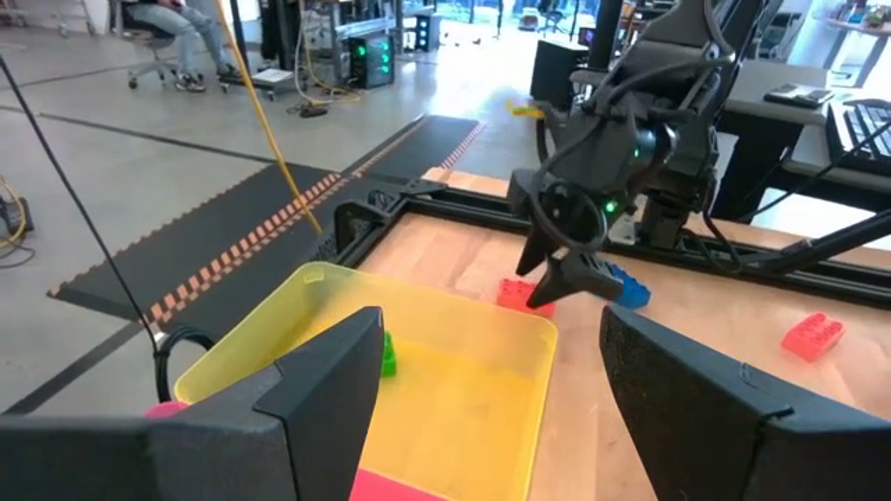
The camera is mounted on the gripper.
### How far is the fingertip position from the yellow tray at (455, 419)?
0.298 m

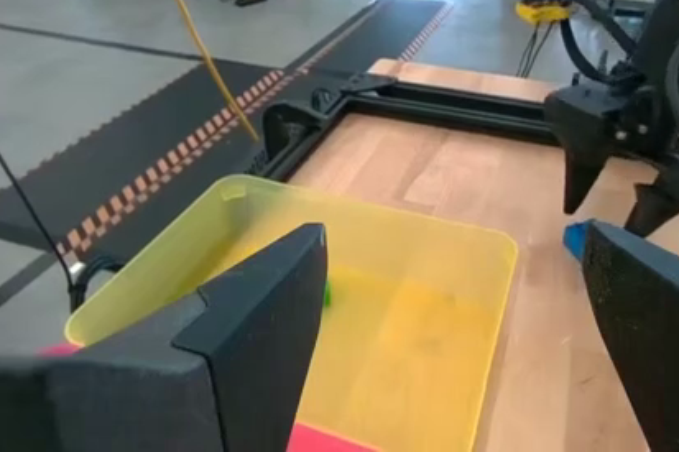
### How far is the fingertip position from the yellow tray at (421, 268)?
0.330 m

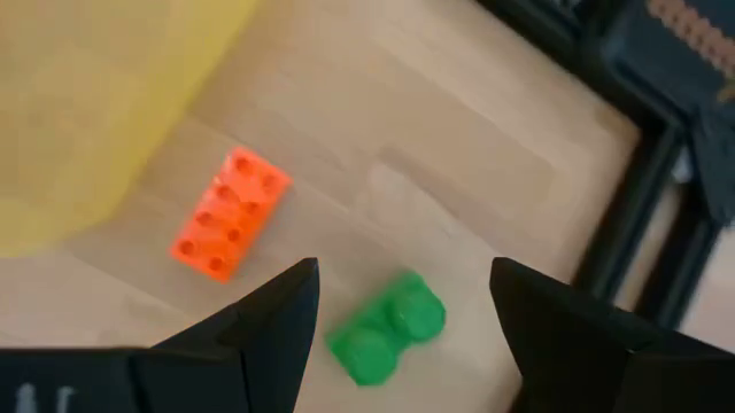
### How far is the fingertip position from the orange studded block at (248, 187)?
0.104 m

